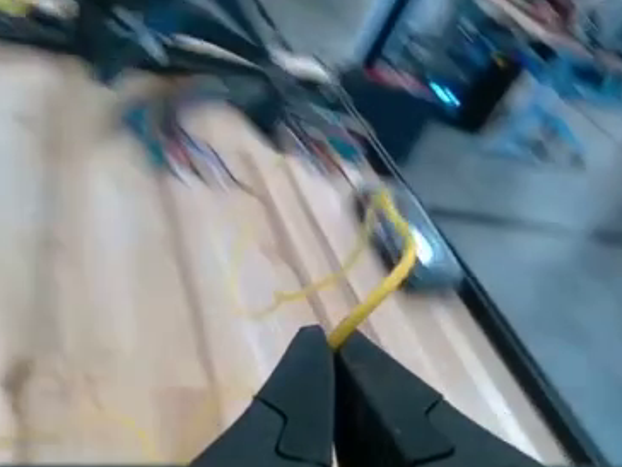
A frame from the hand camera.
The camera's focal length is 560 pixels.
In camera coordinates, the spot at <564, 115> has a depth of 3.8 m.
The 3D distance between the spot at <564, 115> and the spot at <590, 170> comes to 0.5 m.
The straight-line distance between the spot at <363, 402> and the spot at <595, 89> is 3.9 m.
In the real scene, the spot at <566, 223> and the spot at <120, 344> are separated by 3.1 m, point to point.
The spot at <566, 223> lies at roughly 3.1 m from the camera.
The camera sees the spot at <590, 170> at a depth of 4.0 m.
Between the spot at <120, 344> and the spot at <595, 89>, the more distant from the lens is the spot at <595, 89>.
